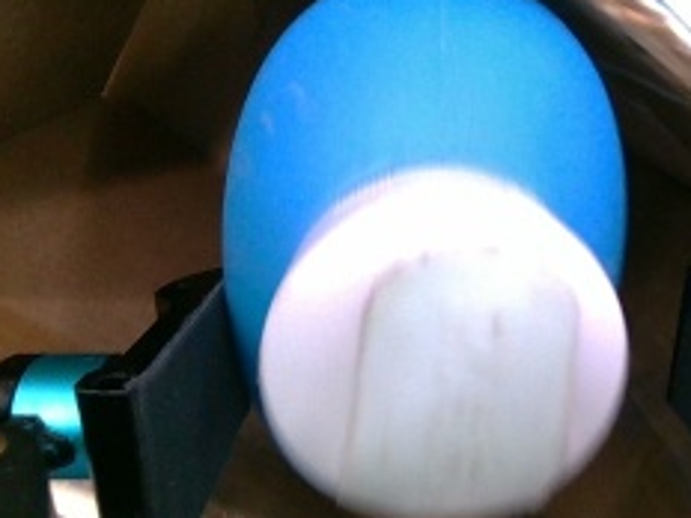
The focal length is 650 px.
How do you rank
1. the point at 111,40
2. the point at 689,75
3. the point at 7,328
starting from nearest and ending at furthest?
the point at 689,75
the point at 7,328
the point at 111,40

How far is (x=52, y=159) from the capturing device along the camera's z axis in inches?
6.92

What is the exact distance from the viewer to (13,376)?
0.255 ft

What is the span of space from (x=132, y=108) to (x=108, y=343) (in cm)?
14.4

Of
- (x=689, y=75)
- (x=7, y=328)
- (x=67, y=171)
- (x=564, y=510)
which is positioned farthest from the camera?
(x=67, y=171)

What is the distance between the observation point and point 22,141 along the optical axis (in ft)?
0.573

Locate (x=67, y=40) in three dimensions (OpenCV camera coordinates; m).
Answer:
(-0.072, -0.057, 0.177)

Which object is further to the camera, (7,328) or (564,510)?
(564,510)

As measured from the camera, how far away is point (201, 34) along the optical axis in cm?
23.1

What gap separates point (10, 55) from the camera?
14.9cm

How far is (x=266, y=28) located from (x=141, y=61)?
0.045 m

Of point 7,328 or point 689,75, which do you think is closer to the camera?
point 689,75

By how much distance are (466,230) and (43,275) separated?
0.099m

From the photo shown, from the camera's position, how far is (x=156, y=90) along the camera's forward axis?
0.237m

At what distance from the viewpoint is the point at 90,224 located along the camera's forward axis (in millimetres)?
159

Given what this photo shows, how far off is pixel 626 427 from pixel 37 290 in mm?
124

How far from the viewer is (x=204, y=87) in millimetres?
236

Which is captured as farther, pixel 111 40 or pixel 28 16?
pixel 111 40

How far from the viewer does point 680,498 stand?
4.46 inches

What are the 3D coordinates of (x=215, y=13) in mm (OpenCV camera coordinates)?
(-43, -84, 229)

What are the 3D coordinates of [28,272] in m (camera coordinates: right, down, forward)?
(-0.061, 0.003, 0.131)

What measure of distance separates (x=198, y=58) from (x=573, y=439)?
20.2 centimetres
